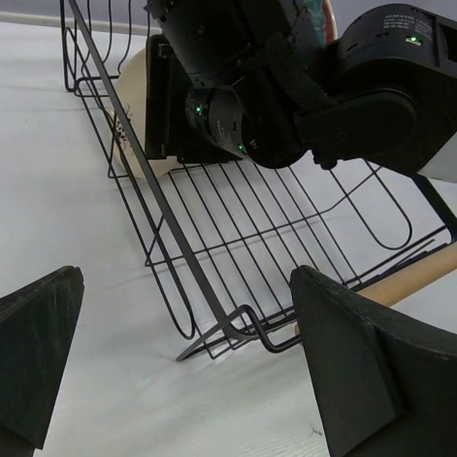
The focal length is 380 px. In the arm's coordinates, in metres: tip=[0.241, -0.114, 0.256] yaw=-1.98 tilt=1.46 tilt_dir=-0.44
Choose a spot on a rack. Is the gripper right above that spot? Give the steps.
Rack: at (225, 231)
Spot straight below the gripper: (110, 385)
Offset right in the picture ≈ 0.119 m
Offset up in the picture ≈ 0.190 m
Picture right, in the arm's axes = (cos(yaw), sin(yaw)) = (cos(-1.98), sin(-1.98)) = (-0.398, -0.917)
Picture up, in the arm's axes = (-sin(yaw), cos(yaw)) = (0.917, -0.398)
Move = offset right * picture right + offset up * picture up = 0.119 * (-0.398, -0.917) + 0.190 * (0.917, -0.398) = (0.127, -0.185) m
Goal = tip + move = (0.241, -0.114) + (0.127, -0.185) = (0.368, -0.299) m
Distance to move = sqrt(0.127^2 + (-0.185)^2) = 0.224 m
Lined up (within 0.02 m)? 0.224 >= 0.02, so no
